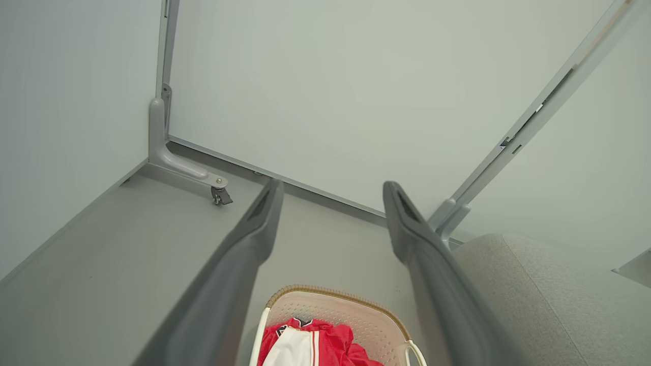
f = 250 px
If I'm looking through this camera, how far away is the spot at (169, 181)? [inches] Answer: The camera is 28.5 inches from the spot at (169, 181).
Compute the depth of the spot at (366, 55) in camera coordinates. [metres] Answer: The depth is 0.622 metres.
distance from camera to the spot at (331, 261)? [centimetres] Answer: The camera is 73.9 centimetres from the spot at (331, 261).
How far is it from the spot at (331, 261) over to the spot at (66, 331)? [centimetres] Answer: Around 57.7 centimetres.
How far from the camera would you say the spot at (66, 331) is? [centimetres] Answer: 39.3 centimetres.
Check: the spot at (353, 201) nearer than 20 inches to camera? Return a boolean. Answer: false
